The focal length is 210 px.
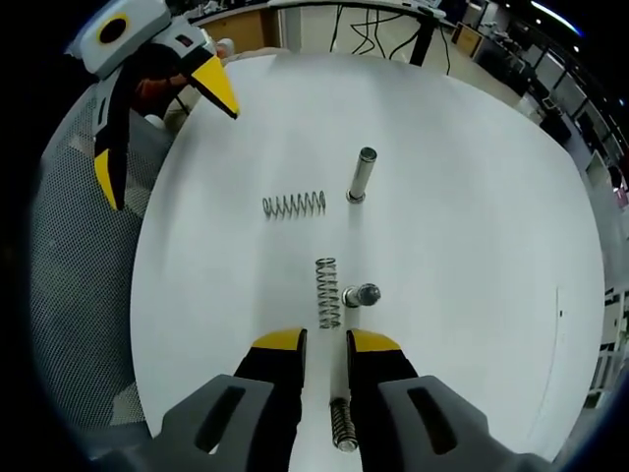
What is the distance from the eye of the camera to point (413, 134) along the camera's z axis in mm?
210

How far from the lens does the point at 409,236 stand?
0.171 meters

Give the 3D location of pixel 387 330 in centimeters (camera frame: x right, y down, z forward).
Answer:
(5.1, 7.1, 14.7)

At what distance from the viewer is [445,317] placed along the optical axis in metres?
0.149

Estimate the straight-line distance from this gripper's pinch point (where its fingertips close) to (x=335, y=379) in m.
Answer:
0.047

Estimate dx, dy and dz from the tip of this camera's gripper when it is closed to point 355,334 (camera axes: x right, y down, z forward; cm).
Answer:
(1.3, -1.3, -2.7)

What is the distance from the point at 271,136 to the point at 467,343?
11.41 inches

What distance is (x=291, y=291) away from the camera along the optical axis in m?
0.156

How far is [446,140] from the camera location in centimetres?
21.1

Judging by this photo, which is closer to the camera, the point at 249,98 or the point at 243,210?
the point at 243,210

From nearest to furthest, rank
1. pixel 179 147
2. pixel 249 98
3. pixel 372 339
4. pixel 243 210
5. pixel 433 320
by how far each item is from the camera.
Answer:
1. pixel 372 339
2. pixel 433 320
3. pixel 243 210
4. pixel 179 147
5. pixel 249 98

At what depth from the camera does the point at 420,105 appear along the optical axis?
0.757 feet

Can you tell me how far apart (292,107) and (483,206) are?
10.10 inches

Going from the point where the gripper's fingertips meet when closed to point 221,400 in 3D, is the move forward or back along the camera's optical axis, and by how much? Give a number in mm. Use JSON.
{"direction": "back", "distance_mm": 81}

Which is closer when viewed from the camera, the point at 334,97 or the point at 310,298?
the point at 310,298

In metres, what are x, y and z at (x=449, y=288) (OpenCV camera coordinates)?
(0.113, 0.043, 0.157)

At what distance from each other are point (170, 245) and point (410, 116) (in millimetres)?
318

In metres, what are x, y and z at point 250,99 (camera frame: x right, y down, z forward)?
(-0.100, -0.194, 0.228)

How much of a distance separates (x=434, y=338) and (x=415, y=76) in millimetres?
408

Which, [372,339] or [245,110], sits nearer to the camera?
[372,339]

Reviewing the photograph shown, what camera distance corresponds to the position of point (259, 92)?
233 mm

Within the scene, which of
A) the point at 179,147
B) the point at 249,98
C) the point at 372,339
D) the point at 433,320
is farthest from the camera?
the point at 249,98

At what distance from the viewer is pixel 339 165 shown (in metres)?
0.191

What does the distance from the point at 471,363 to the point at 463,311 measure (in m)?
0.057

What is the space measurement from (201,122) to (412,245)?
0.299m

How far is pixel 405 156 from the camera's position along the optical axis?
198 mm

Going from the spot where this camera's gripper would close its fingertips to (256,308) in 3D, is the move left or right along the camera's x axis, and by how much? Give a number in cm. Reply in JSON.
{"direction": "left", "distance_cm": 5.6}
